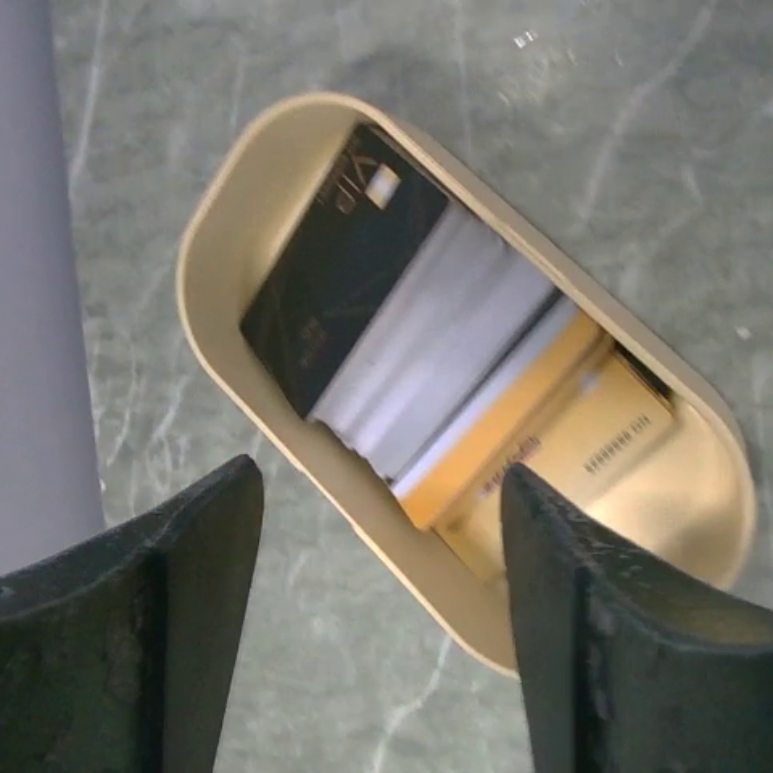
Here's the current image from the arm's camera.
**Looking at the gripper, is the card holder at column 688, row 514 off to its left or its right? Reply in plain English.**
It's right for the card holder at column 688, row 514.

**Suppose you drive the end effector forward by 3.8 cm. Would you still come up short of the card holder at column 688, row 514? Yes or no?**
no

